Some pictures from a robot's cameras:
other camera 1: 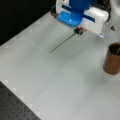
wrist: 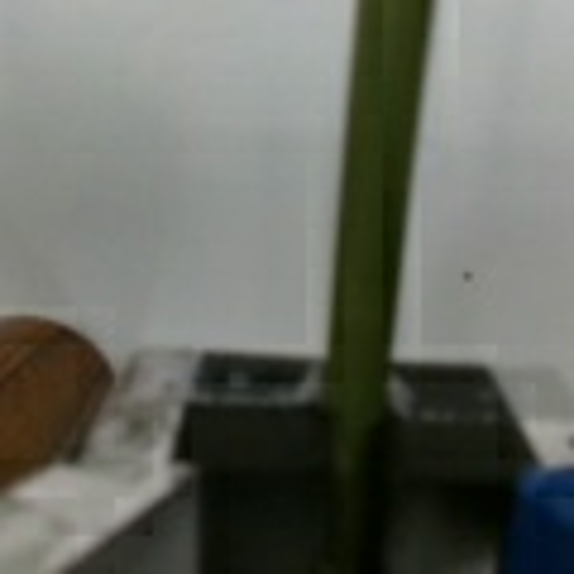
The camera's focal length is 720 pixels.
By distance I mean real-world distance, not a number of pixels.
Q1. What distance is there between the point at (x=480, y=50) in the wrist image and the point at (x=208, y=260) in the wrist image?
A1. 15.3 cm

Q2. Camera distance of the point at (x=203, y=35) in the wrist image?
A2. 31.4 cm

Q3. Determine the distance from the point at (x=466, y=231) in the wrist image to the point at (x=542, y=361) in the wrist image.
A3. 7.7 cm

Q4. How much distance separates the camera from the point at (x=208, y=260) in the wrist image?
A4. 34.4 cm

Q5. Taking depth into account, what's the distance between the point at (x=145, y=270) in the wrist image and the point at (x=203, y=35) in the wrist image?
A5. 10.9 cm

